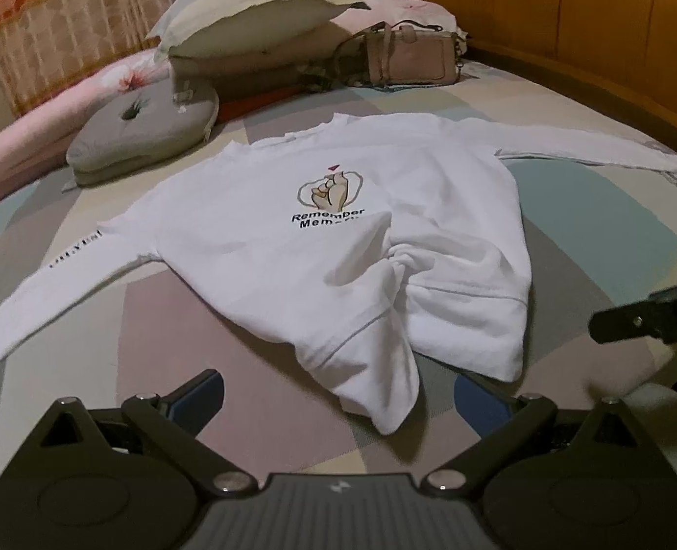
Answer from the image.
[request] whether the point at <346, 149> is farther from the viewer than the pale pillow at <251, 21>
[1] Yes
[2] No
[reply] 2
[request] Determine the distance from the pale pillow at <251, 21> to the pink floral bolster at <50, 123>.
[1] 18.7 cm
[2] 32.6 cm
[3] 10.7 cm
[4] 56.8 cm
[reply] 4
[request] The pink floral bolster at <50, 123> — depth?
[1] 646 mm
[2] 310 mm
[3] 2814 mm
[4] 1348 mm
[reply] 1
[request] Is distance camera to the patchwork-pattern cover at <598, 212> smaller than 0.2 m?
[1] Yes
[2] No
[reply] 2
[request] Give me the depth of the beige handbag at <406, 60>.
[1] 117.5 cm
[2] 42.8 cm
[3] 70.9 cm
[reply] 3
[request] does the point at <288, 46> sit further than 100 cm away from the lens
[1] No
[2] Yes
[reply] 1
